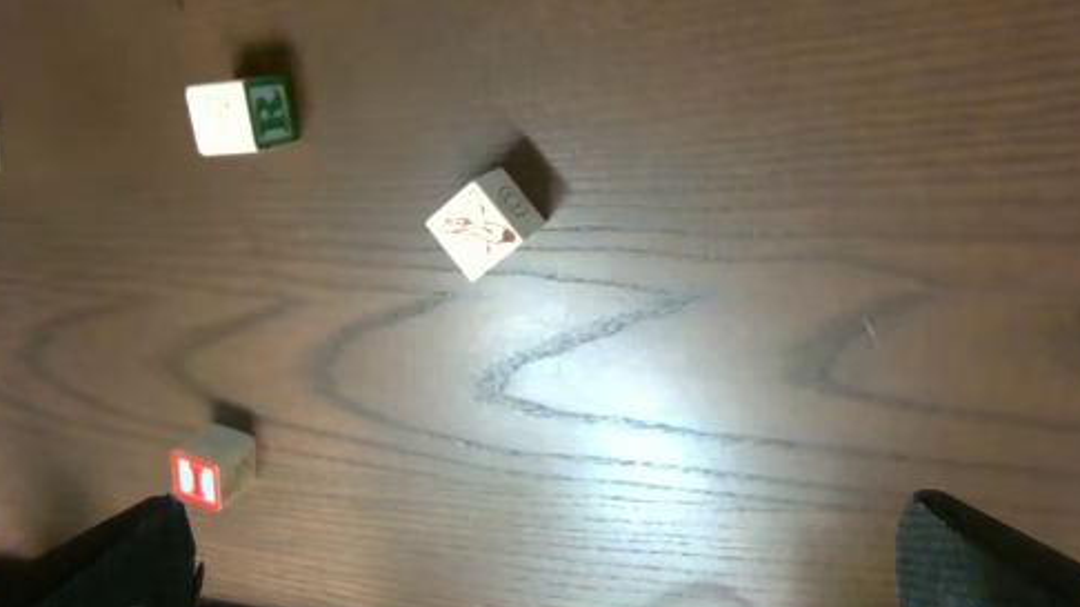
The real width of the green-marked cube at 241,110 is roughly 2.9 cm.
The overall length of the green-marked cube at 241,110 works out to 4.2 cm.
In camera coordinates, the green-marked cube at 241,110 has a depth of 29.6 cm.
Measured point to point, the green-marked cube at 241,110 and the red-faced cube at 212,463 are 18.6 cm apart.
